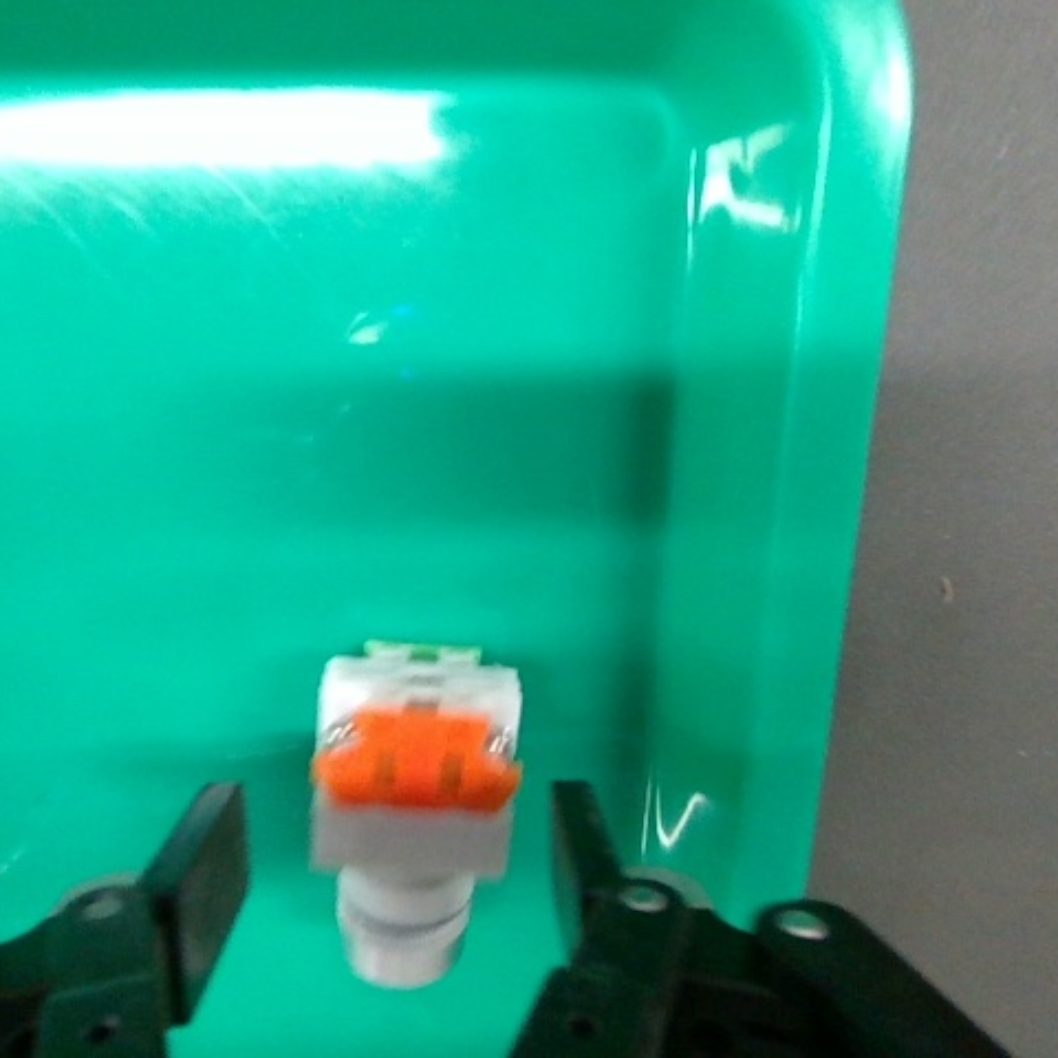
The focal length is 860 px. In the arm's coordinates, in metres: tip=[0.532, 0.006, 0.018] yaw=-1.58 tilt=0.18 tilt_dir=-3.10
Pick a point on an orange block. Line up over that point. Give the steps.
Orange block: at (415, 796)
Spot straight below the gripper: (398, 861)
Offset right in the image ≈ 0.004 m
Offset up in the image ≈ 0.018 m
Image right, in the arm's axes = (cos(yaw), sin(yaw)) = (cos(-1.58), sin(-1.58)) = (-0.009, -1.000)
Image up, in the arm's axes = (-sin(yaw), cos(yaw)) = (1.000, -0.009)
Move = offset right × image right + offset up × image up = 0.004 × (-0.009, -1.000) + 0.018 × (1.000, -0.009) = (0.018, -0.004) m
New position = tip + move = (0.532, 0.006) + (0.018, -0.004) = (0.550, 0.002) m
Length of the move = √(0.018² + (-0.004)²) = 0.018 m
Lined up before moving (within 0.02 m)? 0.018 < 0.02, so yes
